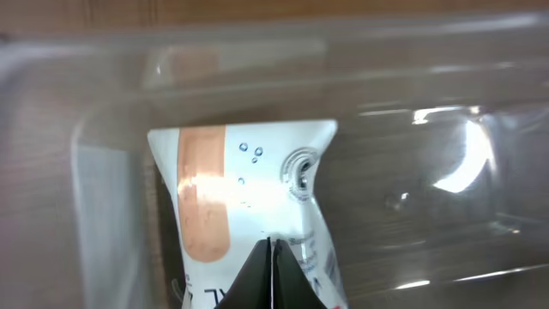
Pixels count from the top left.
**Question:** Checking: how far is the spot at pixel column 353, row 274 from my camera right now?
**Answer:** 175 millimeters

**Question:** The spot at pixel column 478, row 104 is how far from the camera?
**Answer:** 194 millimeters

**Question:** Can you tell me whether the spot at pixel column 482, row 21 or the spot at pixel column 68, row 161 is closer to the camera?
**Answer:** the spot at pixel column 68, row 161

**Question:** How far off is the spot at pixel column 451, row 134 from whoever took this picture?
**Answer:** 190 millimeters

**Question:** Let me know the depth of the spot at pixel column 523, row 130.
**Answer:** 197 millimeters

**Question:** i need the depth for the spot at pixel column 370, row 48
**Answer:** 188 millimeters

